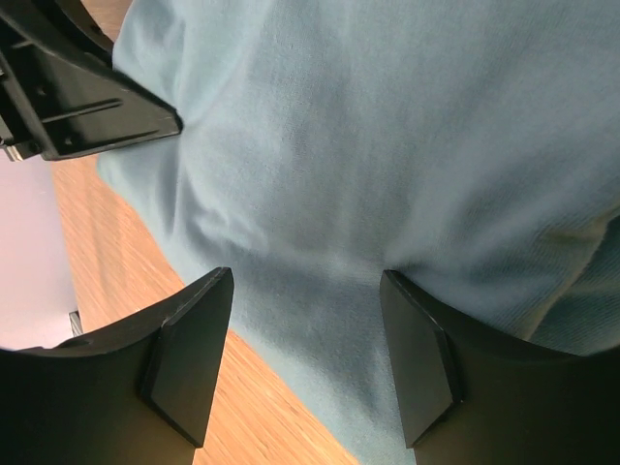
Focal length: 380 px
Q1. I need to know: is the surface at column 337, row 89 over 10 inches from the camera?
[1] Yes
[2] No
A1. 2

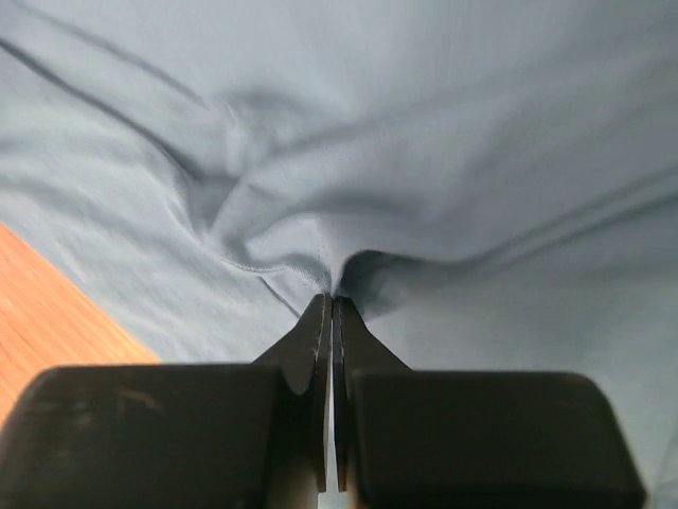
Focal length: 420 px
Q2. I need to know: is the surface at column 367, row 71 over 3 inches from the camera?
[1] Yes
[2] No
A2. 1

